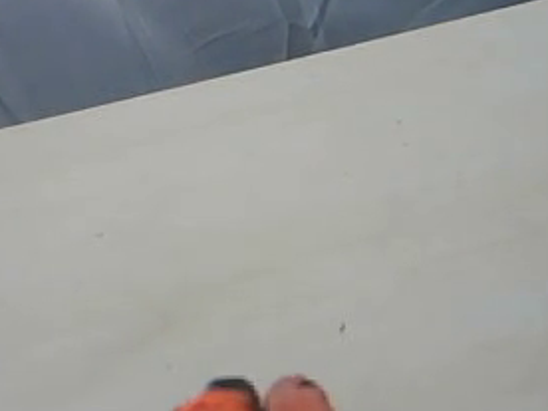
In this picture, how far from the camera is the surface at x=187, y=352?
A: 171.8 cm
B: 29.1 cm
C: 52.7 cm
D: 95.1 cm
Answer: C
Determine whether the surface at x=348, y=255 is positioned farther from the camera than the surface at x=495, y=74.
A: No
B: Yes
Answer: A
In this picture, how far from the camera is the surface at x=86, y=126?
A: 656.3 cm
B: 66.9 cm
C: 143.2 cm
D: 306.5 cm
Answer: B
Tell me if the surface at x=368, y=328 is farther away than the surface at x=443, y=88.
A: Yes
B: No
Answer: B
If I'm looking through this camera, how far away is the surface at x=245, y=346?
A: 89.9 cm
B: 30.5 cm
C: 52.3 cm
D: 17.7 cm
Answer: C
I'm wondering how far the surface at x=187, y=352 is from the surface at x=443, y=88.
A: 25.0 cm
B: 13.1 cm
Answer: A
